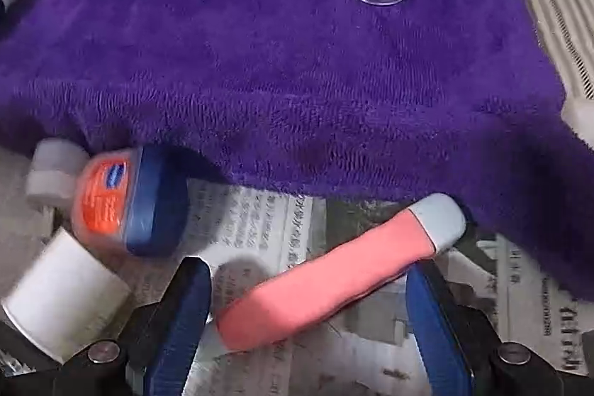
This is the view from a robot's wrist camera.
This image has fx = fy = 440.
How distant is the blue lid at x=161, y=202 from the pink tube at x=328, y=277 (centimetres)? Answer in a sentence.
The direct distance between the pink tube and the blue lid works out to 5.3 cm.
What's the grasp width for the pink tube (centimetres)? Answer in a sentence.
The pink tube is roughly 1.6 cm across.
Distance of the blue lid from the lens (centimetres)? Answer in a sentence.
The distance between the camera and the blue lid comes out to 12.3 cm.
